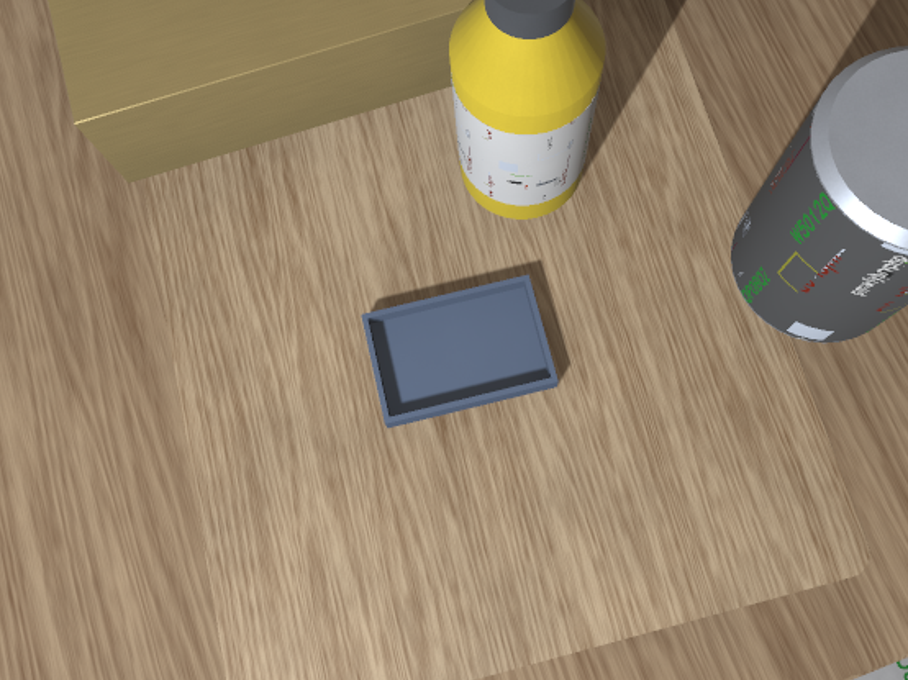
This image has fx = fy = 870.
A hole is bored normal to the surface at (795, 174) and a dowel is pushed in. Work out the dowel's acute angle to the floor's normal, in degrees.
90°

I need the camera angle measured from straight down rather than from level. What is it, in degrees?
16°

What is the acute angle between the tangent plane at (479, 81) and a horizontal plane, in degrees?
59°

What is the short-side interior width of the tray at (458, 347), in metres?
0.044 m

